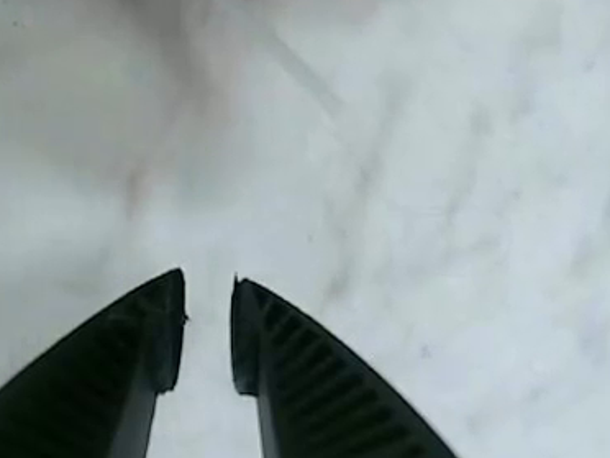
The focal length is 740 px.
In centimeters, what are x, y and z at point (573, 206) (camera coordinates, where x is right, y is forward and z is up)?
(5.3, 15.1, 0.5)

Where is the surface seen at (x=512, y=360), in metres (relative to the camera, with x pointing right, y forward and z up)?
(0.043, 0.159, -0.027)

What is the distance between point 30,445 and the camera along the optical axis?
0.091 metres

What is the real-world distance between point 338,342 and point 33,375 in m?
0.047

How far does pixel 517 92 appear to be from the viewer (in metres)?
0.145

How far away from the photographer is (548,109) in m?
0.146

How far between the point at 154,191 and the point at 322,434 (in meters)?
0.065

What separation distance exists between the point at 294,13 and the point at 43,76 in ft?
0.161

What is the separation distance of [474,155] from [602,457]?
74 millimetres

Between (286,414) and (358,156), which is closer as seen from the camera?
(286,414)

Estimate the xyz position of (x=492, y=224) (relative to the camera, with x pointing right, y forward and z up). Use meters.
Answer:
(0.037, 0.151, 0.001)

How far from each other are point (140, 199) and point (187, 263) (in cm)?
1.6

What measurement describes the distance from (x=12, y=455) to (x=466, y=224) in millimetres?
96

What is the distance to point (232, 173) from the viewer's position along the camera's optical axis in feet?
0.473

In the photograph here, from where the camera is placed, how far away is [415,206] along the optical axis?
14.9cm

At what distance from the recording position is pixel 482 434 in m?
0.163

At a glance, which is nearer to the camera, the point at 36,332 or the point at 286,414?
the point at 286,414

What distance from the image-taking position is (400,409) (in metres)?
0.105

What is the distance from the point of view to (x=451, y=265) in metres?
0.152

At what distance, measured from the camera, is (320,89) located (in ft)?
0.464

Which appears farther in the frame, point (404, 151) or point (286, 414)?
point (404, 151)
